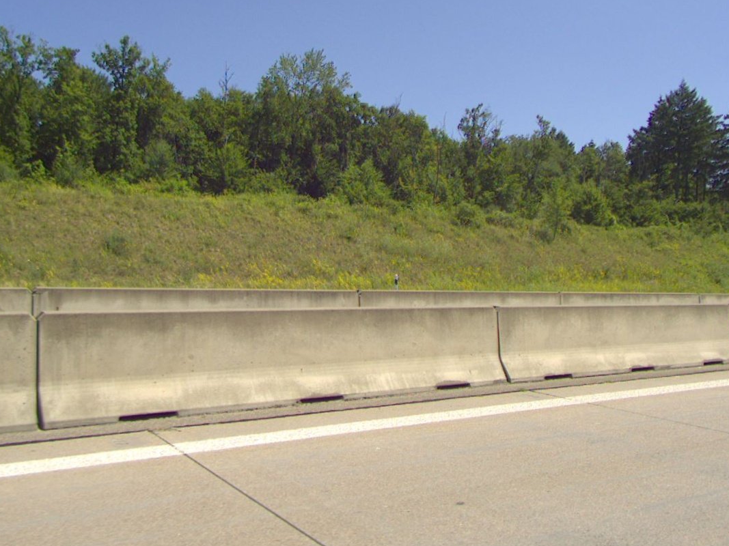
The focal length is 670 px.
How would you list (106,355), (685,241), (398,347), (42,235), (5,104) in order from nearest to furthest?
1. (106,355)
2. (398,347)
3. (42,235)
4. (5,104)
5. (685,241)

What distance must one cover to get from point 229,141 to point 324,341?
59001 mm

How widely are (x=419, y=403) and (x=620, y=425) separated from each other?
1903 millimetres

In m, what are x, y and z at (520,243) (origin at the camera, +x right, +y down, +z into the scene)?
(11.48, -2.15, 52.05)

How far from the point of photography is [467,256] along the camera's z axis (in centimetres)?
4622

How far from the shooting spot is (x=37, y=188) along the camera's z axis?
33.3 meters

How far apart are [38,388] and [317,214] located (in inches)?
1469

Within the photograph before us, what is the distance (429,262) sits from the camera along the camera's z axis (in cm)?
4344

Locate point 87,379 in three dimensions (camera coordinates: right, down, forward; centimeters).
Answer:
(-259, 96, 605)

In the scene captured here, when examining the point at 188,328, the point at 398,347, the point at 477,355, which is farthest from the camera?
the point at 477,355

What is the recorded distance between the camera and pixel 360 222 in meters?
44.5

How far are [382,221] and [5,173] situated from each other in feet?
78.3

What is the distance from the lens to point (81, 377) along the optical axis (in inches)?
237

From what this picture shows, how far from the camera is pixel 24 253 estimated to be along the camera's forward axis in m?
28.4

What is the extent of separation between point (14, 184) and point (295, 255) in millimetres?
15285

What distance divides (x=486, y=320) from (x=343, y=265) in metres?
29.2

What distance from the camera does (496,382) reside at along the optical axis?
882cm

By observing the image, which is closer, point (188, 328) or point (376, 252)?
point (188, 328)

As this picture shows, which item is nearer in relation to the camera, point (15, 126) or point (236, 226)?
point (236, 226)

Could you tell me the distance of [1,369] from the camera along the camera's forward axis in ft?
18.3

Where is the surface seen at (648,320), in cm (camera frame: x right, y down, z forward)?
(458, 74, 1166)

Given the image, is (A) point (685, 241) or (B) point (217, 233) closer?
(B) point (217, 233)

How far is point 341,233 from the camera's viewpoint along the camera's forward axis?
1666 inches
